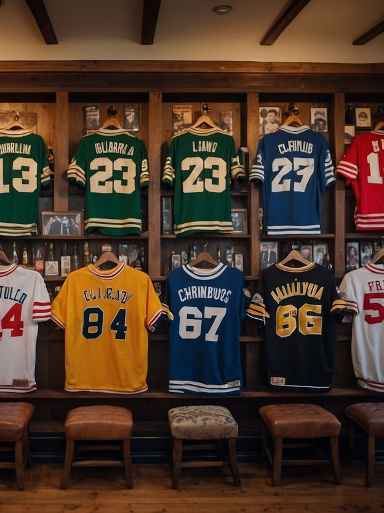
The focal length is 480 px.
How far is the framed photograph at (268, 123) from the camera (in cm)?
391.0
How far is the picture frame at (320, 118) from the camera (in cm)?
392.8
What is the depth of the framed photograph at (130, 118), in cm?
391.6
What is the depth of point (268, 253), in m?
3.857
